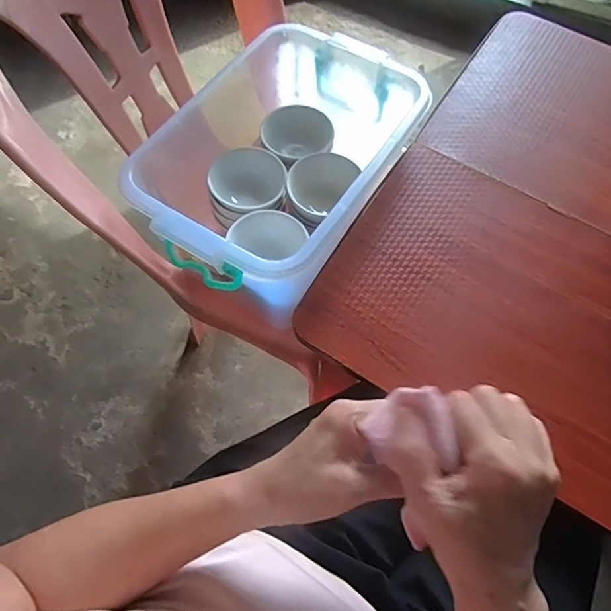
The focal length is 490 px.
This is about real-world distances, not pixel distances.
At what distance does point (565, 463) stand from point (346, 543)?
0.714 ft

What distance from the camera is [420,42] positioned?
4.631 ft

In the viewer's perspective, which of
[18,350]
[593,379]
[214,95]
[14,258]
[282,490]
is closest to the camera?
[282,490]

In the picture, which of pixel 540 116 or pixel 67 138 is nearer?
pixel 540 116

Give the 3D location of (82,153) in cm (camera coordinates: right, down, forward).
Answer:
(-56.9, -39.0, 124.7)

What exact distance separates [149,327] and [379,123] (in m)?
0.670

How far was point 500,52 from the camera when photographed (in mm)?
649

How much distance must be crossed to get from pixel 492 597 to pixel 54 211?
3.878 ft

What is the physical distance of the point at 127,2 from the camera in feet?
1.767

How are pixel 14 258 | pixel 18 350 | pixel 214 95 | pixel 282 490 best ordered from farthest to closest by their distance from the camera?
pixel 14 258, pixel 18 350, pixel 214 95, pixel 282 490

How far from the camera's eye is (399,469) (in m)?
0.276

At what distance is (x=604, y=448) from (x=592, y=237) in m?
0.224

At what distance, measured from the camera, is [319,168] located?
62.4cm

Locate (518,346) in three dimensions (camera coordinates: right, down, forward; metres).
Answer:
(0.214, 0.041, 0.491)

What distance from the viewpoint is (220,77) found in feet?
1.877

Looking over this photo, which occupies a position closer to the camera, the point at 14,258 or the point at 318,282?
the point at 318,282

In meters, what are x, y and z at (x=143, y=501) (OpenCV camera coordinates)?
(-0.117, 0.142, 0.353)

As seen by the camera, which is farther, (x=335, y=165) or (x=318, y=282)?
(x=335, y=165)

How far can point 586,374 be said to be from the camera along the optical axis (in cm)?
48.3

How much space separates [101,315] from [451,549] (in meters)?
0.963

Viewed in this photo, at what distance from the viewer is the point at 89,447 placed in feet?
3.134

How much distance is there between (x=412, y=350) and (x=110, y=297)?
0.805 m

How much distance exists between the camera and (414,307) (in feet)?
1.678
